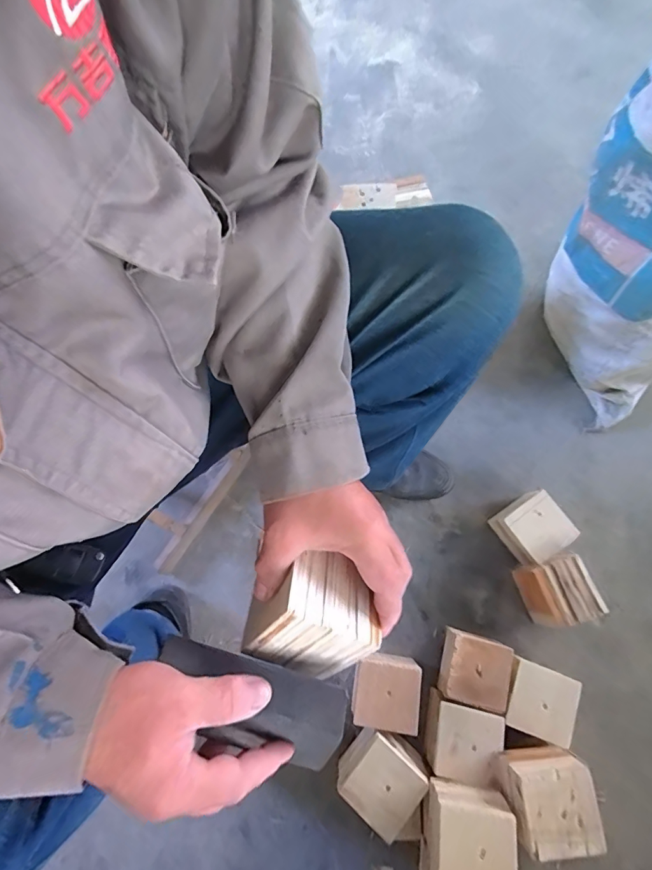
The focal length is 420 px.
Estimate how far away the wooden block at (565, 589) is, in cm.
68.2
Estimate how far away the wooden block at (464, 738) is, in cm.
62.6
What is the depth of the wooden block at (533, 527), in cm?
72.0
